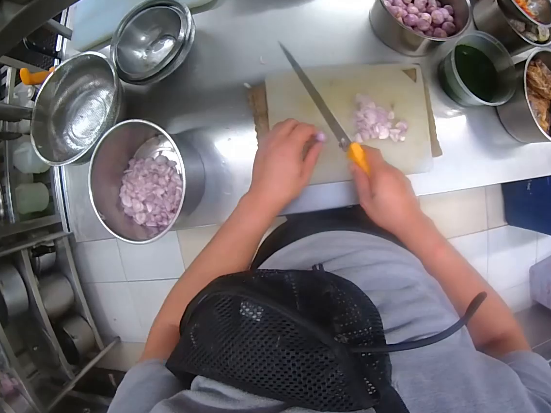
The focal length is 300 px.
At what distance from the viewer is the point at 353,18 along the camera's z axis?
48.9cm

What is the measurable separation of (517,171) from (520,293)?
1.316 metres

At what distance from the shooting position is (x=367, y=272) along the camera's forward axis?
1.056 ft

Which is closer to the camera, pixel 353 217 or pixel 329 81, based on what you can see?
pixel 329 81

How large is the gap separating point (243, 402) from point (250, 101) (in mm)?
471

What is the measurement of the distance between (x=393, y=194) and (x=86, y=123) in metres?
0.589

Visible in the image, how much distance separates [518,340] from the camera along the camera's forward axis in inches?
11.36

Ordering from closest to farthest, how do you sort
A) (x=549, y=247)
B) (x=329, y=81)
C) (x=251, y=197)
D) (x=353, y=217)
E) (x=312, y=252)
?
(x=312, y=252) < (x=251, y=197) < (x=329, y=81) < (x=353, y=217) < (x=549, y=247)

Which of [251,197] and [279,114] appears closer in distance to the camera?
[251,197]

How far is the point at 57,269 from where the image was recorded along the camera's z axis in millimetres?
1307

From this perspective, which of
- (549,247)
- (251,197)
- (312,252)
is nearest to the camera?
(312,252)

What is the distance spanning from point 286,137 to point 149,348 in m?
0.351

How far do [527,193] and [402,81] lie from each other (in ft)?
3.512

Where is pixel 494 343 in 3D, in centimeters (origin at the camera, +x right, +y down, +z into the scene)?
(28.8, 19.2, 29.4)

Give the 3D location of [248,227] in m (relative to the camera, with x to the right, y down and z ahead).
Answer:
(-0.039, 0.030, 0.425)

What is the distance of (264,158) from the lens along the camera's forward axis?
448mm

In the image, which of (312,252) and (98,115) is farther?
(98,115)

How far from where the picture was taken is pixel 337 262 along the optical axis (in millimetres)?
341

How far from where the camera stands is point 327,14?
0.495 meters

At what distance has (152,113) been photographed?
1.802ft

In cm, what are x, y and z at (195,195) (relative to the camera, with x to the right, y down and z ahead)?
(-15.3, -2.1, 56.0)

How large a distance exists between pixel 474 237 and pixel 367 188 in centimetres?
126.1

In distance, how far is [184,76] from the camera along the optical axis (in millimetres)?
540
